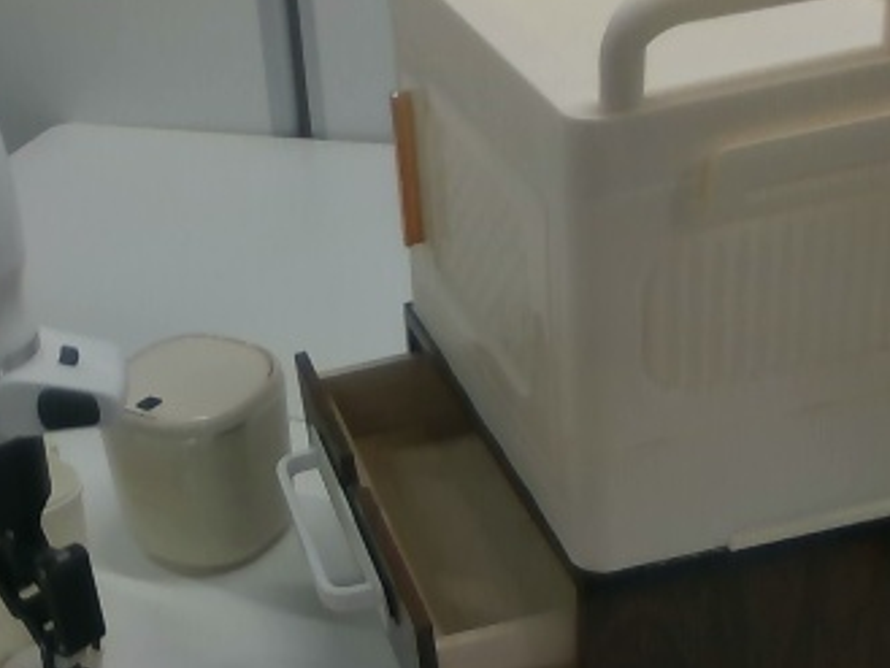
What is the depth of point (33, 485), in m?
0.893
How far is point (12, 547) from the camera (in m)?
0.898
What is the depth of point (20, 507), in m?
0.889
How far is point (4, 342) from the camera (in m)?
0.837
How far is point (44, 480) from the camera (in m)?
0.903
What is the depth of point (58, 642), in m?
0.905
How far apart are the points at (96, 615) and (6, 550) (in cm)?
6.1
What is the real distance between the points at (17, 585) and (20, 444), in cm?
8.6
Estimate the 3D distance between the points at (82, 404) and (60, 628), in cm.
12.8
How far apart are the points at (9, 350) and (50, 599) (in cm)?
13.9
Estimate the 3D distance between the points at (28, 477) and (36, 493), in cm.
1.2
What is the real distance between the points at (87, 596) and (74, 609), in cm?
1.1
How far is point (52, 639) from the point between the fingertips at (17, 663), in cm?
7.3
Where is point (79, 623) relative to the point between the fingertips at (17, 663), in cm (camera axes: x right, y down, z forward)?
4.3, -2.9, -6.1
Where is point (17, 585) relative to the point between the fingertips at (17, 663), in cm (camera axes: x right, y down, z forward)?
0.9, -5.0, -6.2
